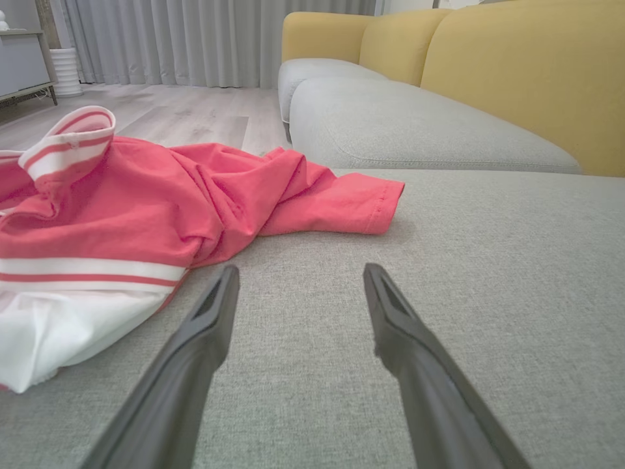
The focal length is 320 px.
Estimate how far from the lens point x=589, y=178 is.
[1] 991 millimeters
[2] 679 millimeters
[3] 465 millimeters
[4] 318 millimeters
3
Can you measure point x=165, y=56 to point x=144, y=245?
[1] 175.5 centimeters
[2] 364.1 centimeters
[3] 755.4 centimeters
2
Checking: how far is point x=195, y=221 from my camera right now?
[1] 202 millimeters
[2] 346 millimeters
1
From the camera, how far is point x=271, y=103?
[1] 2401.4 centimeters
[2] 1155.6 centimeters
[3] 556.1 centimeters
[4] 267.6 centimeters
4
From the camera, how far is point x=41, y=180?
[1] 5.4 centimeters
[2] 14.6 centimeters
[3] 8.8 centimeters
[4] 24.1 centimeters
2
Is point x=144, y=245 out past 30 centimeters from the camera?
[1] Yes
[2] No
2
